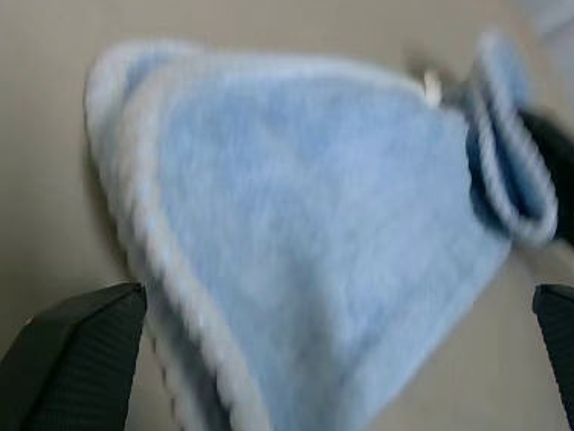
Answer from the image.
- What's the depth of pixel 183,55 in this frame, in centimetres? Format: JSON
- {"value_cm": 17.3}
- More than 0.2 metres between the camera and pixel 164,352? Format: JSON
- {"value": false}
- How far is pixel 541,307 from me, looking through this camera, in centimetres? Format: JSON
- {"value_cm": 10.3}
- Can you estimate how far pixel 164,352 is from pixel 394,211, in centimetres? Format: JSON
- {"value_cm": 12.5}
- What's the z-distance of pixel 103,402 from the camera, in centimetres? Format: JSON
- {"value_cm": 8.2}
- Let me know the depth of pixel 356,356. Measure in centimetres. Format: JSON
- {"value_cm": 17.1}
